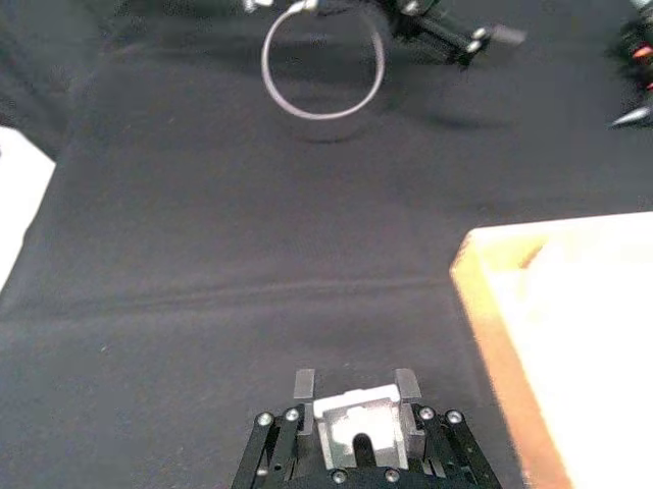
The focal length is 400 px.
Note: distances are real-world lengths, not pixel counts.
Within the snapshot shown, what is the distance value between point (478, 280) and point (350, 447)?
11.1 cm

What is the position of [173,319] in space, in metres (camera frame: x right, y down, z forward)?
(-0.084, 0.041, 0.223)

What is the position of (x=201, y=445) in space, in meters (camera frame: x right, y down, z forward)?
(-0.058, 0.094, 0.187)

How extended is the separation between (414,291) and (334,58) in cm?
24.8

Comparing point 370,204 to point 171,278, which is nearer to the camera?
point 171,278

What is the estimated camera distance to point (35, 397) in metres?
0.20

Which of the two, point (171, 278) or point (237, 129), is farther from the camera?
point (237, 129)

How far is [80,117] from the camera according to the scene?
31.8 centimetres

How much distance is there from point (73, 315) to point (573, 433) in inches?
10.69

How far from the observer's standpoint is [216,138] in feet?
1.01

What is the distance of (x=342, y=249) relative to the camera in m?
0.25

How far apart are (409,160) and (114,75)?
0.869 ft

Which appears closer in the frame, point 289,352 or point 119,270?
point 289,352

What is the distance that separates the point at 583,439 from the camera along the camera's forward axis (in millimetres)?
199

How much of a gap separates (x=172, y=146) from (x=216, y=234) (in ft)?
0.31

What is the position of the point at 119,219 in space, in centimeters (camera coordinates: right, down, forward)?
(-13.4, -1.7, 26.0)

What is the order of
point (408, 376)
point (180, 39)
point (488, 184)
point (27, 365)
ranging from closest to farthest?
1. point (408, 376)
2. point (27, 365)
3. point (488, 184)
4. point (180, 39)

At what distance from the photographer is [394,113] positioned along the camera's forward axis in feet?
1.09

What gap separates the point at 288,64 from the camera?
0.37 meters

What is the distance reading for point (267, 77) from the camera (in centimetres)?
26.6

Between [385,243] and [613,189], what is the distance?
0.611 ft

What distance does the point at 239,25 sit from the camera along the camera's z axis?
40.0 cm

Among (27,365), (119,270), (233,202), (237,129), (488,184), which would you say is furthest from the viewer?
(237,129)
